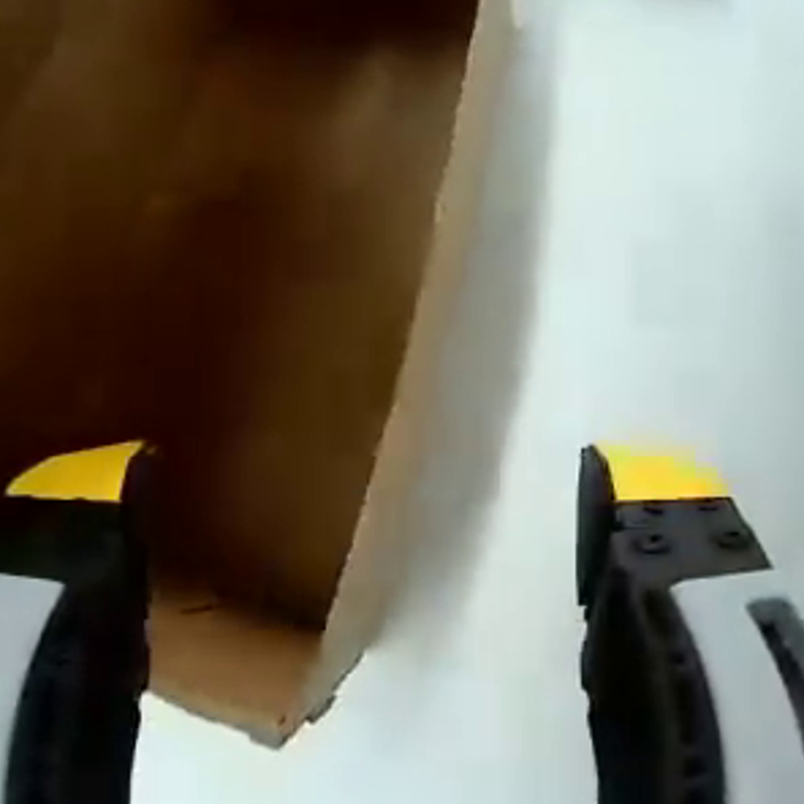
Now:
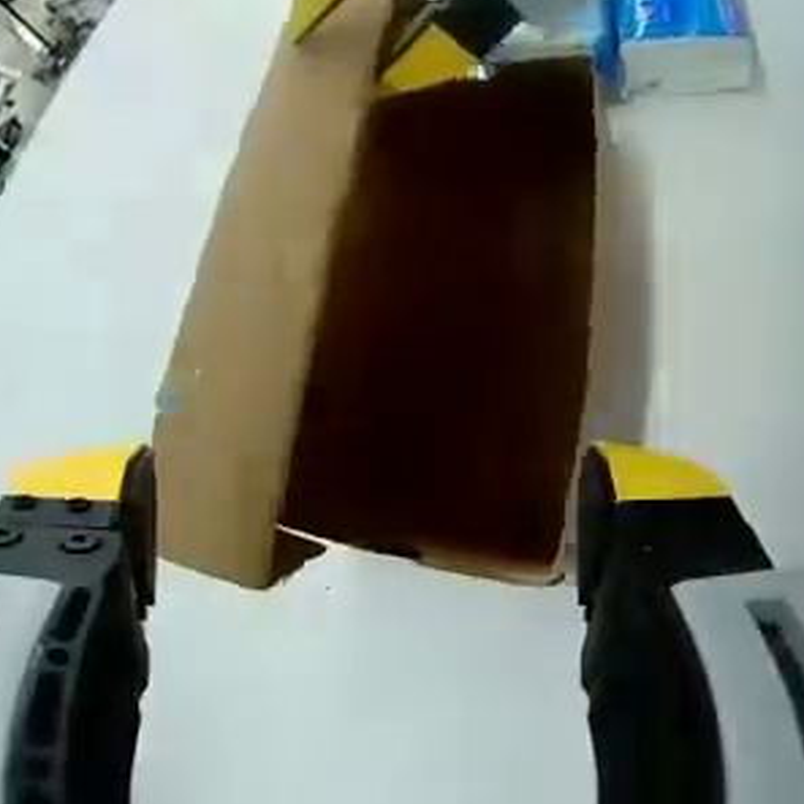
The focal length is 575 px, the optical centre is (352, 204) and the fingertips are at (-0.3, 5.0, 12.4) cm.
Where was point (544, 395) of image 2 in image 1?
[331, 375]
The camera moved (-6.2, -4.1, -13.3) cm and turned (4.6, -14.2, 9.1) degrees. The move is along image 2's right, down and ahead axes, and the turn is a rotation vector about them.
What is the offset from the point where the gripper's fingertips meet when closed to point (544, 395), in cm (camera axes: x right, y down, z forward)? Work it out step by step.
In image 1: (331, 375)
Lens distortion: too large to triangulate
Estimated depth: about 31.7 cm
Right of the camera: about 11.5 cm
Down from the camera: about 11.4 cm
Offset = (right, down, depth) - fingertips = (11.5, 11.4, 31.7) - (-0.3, 5.0, 12.4) = (11.8, 6.4, 19.3) cm
Between the fingers? no
